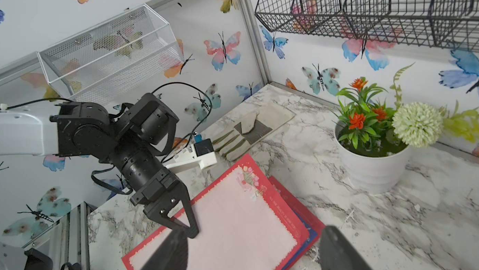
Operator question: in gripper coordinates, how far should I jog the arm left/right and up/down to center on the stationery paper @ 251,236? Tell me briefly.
You'd move 0.2 inches to the right and 9.2 inches down.
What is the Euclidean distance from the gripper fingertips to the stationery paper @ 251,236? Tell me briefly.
About 11.5 inches straight-line.
